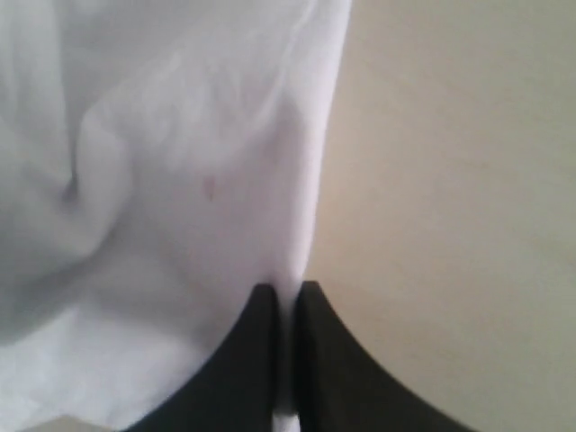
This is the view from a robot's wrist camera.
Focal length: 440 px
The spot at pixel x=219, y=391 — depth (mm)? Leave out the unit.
69

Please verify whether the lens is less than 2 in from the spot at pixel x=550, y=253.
no

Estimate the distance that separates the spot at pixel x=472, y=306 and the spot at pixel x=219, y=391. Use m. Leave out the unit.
0.093

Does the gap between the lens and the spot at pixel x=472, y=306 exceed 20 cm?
no

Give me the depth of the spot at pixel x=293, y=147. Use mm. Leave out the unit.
142

